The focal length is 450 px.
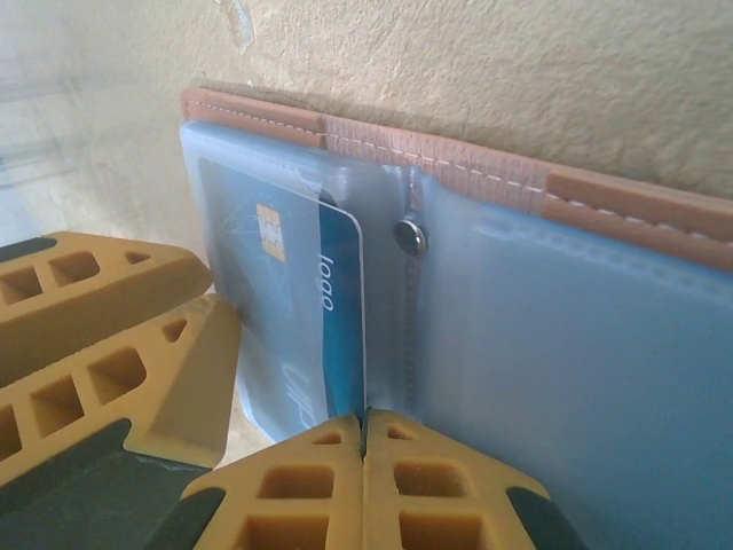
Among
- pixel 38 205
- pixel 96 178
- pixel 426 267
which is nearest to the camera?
pixel 426 267

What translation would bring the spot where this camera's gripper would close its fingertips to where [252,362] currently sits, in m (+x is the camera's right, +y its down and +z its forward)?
(-0.032, -0.008, 0.033)

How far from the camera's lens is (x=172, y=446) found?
0.092 m

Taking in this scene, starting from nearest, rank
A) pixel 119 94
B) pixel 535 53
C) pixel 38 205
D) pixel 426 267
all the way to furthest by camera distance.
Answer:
pixel 535 53 < pixel 426 267 < pixel 119 94 < pixel 38 205

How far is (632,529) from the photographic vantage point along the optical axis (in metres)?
0.065

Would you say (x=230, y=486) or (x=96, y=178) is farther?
(x=96, y=178)

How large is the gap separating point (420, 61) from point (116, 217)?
0.214 metres

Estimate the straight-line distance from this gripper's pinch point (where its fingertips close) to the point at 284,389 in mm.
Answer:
31

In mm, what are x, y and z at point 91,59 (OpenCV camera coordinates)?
(-103, -80, 168)

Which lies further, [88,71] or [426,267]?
[88,71]

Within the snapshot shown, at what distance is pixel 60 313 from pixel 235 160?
0.190 ft

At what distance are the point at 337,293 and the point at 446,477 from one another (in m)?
0.036

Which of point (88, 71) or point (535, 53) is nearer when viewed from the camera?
point (535, 53)

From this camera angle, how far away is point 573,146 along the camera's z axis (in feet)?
0.179

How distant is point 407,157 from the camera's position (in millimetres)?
73

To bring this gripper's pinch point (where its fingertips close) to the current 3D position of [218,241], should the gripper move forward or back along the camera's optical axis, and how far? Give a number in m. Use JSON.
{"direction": "forward", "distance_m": 0.021}

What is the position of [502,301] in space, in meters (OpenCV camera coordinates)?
(0.020, 0.004, 0.065)

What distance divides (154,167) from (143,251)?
5.7cm

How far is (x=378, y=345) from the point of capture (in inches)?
3.38

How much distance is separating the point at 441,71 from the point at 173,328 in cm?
8.1

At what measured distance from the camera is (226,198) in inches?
4.03

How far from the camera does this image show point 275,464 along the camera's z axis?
0.071 metres

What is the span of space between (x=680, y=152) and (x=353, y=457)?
60mm

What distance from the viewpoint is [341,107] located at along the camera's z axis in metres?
0.081

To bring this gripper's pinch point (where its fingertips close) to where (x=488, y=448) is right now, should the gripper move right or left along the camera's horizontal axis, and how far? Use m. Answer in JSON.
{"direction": "right", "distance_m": 0.021}

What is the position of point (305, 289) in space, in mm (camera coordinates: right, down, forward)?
(-12, 3, 90)

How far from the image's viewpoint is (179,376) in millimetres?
96
